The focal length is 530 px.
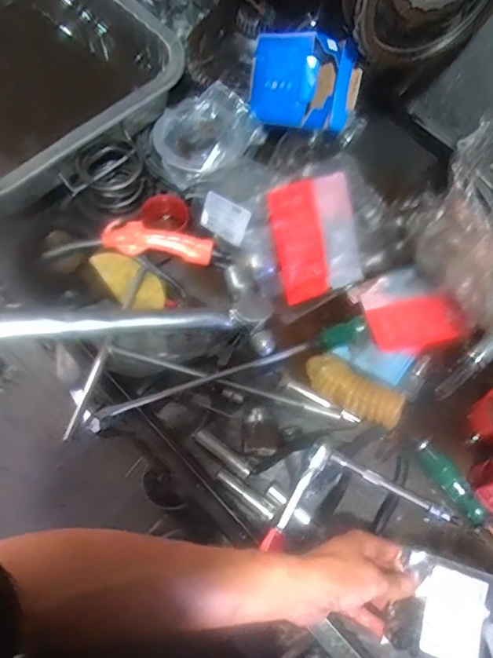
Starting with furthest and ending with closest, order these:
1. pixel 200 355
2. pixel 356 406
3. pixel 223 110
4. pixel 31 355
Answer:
pixel 31 355 > pixel 223 110 > pixel 200 355 > pixel 356 406

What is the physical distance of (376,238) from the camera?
76.1 centimetres

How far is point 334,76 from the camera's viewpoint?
0.714 m

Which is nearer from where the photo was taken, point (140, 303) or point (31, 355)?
point (140, 303)

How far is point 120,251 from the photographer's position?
72.4 cm

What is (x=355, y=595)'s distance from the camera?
0.473 metres

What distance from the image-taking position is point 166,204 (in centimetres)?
76.0

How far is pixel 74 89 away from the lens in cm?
155.1

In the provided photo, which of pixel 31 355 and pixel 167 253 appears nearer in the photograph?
pixel 167 253

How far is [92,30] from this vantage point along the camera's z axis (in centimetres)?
141.4

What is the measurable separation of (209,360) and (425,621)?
37.6 cm

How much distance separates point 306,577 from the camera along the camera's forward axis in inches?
18.25

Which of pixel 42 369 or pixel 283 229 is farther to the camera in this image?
pixel 42 369

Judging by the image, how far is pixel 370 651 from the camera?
1.863 feet

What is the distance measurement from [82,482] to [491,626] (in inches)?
49.77

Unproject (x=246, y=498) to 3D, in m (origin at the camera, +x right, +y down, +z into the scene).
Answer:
(0.000, 0.194, 0.600)

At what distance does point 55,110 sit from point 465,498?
152.0 centimetres

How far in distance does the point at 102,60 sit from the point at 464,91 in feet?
3.626

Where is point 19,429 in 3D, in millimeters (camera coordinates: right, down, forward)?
(-744, 330, 1725)

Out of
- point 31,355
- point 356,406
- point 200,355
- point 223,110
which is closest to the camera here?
point 356,406

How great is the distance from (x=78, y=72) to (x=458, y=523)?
1500 mm

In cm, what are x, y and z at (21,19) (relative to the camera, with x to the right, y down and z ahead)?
(-53.1, -73.2, 124.5)

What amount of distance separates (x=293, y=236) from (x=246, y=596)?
442 millimetres
